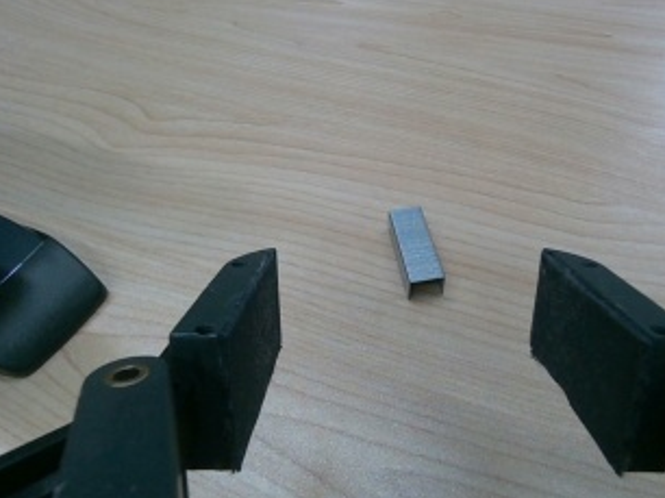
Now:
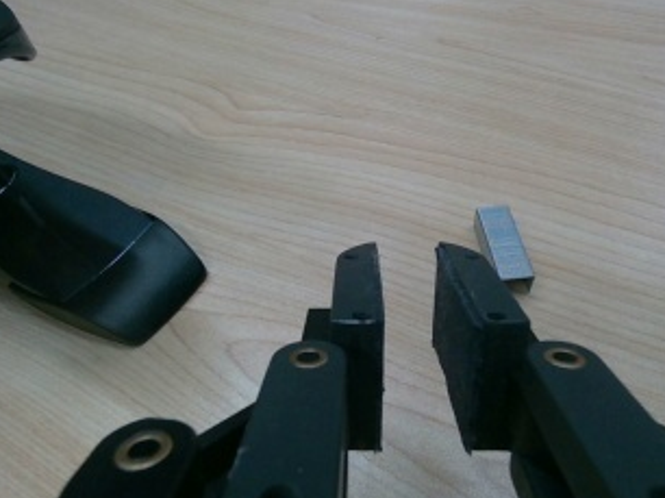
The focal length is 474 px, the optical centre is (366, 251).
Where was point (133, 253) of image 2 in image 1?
[20, 276]
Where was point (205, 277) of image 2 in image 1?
[105, 297]
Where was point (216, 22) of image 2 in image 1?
[132, 32]
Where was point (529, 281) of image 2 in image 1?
[441, 282]
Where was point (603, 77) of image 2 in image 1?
[519, 76]
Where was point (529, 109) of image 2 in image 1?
[447, 110]
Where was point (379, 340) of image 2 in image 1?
[237, 353]
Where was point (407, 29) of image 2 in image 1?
[329, 34]
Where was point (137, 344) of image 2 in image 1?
[25, 375]
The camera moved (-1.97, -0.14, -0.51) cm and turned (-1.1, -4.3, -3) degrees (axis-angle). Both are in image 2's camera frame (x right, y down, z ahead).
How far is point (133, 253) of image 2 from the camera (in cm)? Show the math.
Same point in image 1: (20, 276)
Lens distortion: small
Without the rotation = (20, 276) rotated by (1.1, 4.3, 3) degrees = (71, 250)
Shift in x = 71 − 133 = -62 px
Pixels from centre = 71 − 366 = -295 px
Depth = (focal length × move right − pixels from centre × move ahead) ÷ shift = (474 × (-1.97) − (-295) × (-0.51)) ÷ (-62) = (-933.78 − 150.45) ÷ (-62) = -1084.23 ÷ (-62) = 17.5 cm
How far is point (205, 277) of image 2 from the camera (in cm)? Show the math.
Same point in image 1: (105, 297)
Lens distortion: small
Without the rotation = (105, 297) rotated by (1.1, 4.3, 3) degrees = (148, 274)
Shift in x = 148 − 205 = -57 px
Pixels from centre = 148 − 366 = -218 px
Depth = (focal length × move right − pixels from centre × move ahead) ÷ shift = (474 × (-1.97) − (-218) × (-0.51)) ÷ (-57) = (-933.78 − 111.18) ÷ (-57) = -1044.96 ÷ (-57) = 18.3 cm
